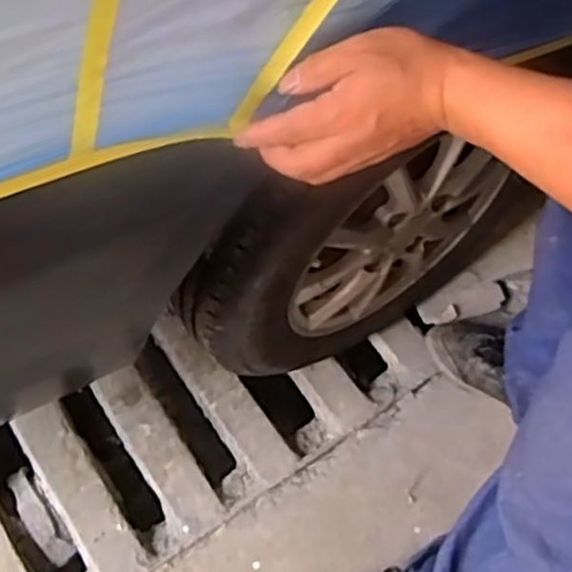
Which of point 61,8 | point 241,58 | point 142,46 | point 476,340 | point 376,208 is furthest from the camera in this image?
point 476,340

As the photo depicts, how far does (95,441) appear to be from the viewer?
4.132 ft

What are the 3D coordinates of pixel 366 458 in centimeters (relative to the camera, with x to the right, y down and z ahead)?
(11.9, 25.3, 110.5)

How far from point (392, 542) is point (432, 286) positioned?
0.41 meters

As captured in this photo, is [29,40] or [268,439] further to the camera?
[268,439]

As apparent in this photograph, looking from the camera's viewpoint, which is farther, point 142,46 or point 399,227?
point 399,227

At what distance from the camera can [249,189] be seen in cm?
58.1

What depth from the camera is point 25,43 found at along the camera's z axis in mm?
384

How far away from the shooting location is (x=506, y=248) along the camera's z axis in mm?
1301

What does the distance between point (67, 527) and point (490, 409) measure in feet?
2.08

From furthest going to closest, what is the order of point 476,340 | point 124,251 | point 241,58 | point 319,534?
1. point 476,340
2. point 319,534
3. point 124,251
4. point 241,58

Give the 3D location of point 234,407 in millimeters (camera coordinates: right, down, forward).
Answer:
(-76, 182, 1127)

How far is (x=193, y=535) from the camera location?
40.75 inches

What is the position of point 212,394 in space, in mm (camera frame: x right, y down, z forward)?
(-111, 163, 1140)

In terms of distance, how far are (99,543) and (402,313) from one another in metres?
0.56

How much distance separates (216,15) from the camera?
43.9 centimetres

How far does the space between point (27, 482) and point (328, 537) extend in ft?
1.40

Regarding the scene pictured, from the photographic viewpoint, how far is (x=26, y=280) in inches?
20.89

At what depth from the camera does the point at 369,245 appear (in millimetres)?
889

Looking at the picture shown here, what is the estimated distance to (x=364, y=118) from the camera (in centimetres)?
45.1

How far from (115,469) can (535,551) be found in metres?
0.73

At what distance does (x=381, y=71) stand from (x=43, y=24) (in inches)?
7.58
